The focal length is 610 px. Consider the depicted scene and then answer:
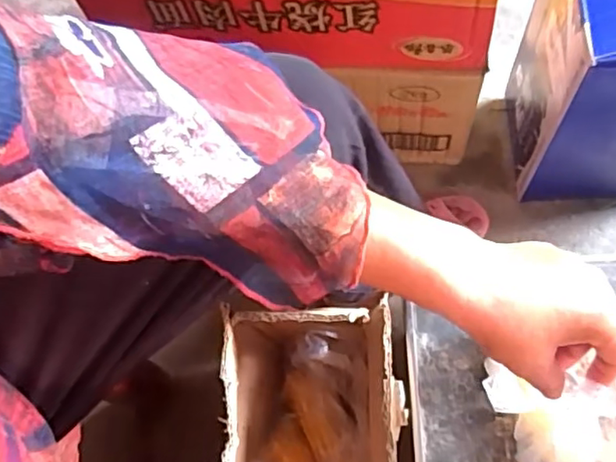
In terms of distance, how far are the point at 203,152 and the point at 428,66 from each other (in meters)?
0.396

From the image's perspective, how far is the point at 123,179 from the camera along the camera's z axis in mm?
272

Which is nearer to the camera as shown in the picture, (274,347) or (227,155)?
(227,155)

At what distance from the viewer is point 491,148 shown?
81.2 cm

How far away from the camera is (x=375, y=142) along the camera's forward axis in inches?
17.24

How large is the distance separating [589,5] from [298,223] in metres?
0.391

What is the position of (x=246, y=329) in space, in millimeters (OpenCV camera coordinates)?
(-59, 96, 605)

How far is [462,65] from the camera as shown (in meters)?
0.604

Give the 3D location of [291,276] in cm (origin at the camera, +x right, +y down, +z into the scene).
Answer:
(-0.8, 2.2, 29.8)

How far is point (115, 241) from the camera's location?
28.0 centimetres

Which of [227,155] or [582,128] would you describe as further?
[582,128]

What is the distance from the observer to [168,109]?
0.280m

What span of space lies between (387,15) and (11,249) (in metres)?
0.399

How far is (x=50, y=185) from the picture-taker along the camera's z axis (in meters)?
0.264

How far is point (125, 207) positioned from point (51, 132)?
1.61 inches

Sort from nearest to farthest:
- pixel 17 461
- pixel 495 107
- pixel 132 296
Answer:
pixel 17 461 → pixel 132 296 → pixel 495 107

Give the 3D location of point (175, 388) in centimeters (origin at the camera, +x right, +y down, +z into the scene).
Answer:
(-14.9, 18.0, 71.3)

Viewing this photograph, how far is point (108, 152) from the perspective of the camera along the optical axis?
10.63 inches

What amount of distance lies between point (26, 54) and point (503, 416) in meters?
0.512

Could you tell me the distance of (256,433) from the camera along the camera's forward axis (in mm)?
614

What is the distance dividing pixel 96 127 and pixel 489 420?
0.474 meters

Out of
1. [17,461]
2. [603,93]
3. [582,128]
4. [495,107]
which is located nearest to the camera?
[17,461]

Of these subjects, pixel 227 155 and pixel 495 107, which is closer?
pixel 227 155
